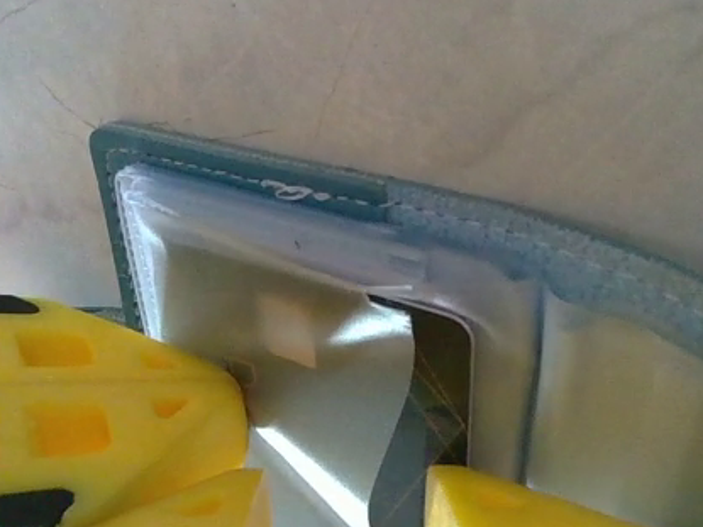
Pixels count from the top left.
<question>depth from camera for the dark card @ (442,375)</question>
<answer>8.5 cm</answer>
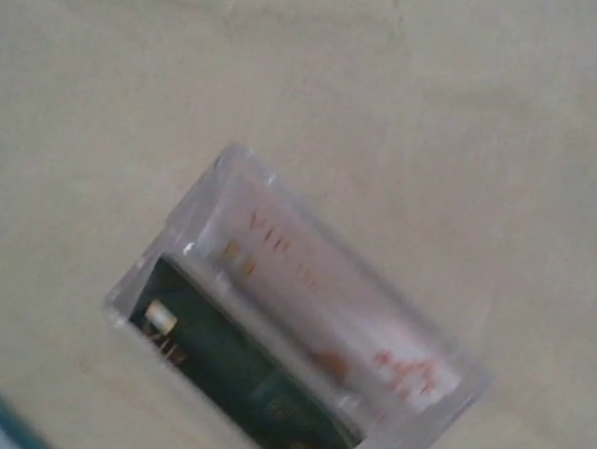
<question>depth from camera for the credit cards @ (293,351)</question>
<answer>18.3 cm</answer>
